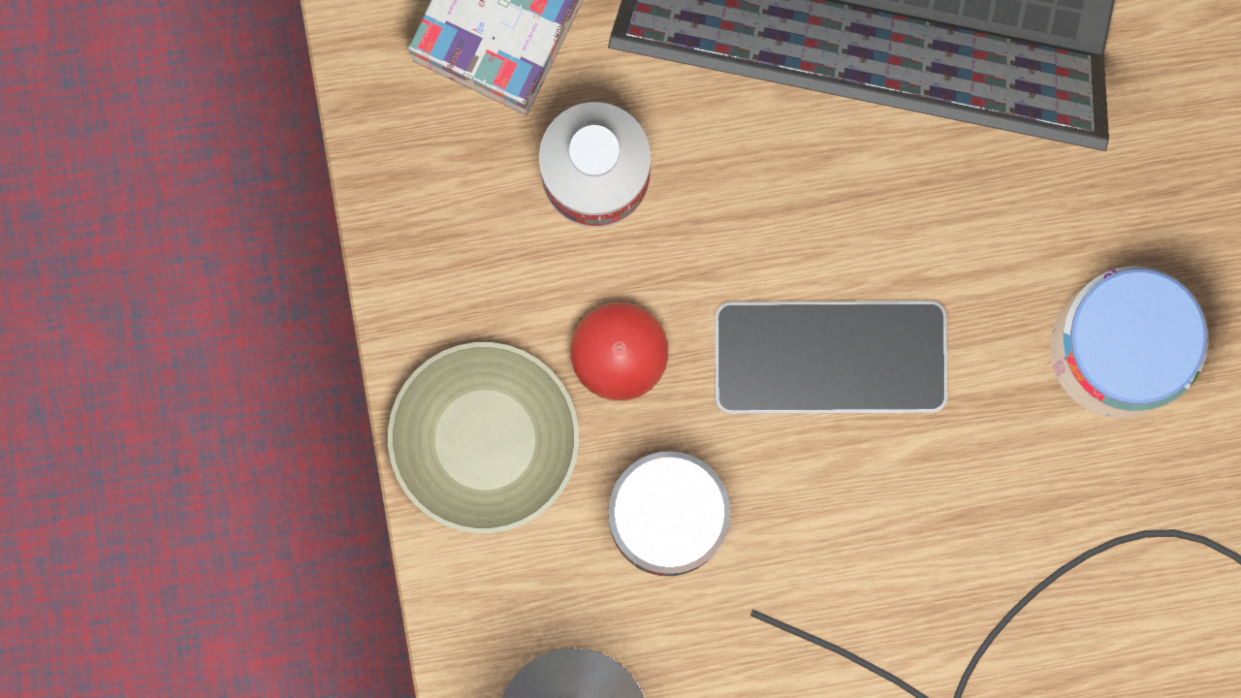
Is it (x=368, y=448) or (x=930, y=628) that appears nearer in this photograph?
(x=930, y=628)

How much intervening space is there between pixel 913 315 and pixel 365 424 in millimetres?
748

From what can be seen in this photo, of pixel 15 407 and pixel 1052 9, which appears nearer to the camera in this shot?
pixel 1052 9

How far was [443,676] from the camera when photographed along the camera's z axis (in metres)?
2.832

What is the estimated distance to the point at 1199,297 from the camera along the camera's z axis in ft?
9.342

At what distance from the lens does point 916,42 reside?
109.84 inches

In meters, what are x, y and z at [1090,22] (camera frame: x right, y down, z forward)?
(0.296, -0.206, 2.847)

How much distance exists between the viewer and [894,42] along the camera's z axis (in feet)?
9.122

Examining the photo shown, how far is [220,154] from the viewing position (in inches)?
137.47

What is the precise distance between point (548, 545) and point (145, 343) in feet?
2.397

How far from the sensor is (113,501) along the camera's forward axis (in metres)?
3.474

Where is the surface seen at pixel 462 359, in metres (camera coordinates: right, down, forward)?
(-0.098, 0.006, 2.821)

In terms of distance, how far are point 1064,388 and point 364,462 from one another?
0.801m

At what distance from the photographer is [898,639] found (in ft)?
9.296

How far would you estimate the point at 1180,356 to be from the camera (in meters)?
2.732

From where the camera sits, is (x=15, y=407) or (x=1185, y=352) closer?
(x=1185, y=352)

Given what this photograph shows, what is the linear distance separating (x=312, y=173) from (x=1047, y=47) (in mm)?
830
